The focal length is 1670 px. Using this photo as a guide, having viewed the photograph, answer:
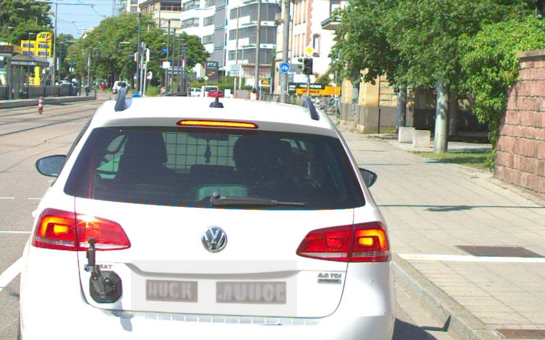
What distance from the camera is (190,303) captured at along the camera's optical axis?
710 centimetres

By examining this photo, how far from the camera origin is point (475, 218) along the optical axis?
66.7 ft

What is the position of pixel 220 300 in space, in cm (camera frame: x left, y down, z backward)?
(22, 55, -716)

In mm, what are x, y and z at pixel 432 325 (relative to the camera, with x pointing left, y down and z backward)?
(-1055, 1022, -11128)

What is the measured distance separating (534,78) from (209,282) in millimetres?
18737

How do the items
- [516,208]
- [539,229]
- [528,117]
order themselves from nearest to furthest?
[539,229] → [516,208] → [528,117]

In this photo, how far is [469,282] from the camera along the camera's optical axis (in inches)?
504

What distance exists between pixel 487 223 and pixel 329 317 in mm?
12422

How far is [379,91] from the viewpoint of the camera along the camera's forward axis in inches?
2570

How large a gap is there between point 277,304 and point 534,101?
1846 cm

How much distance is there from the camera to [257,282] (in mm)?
7166

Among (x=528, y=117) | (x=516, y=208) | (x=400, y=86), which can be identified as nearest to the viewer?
(x=516, y=208)

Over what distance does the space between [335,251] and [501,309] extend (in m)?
4.16

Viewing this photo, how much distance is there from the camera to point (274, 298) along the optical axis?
23.4 feet

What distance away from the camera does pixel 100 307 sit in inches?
283

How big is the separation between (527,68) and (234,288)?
18.8m

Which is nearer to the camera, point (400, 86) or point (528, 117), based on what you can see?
point (528, 117)

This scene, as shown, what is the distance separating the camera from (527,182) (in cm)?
2557

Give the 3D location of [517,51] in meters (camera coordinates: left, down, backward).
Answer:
(-3.72, -1.79, -25.51)

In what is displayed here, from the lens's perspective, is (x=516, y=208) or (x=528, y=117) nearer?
(x=516, y=208)

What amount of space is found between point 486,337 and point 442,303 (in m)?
1.88

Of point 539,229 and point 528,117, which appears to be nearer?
point 539,229

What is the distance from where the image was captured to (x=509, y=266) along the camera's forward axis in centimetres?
1416
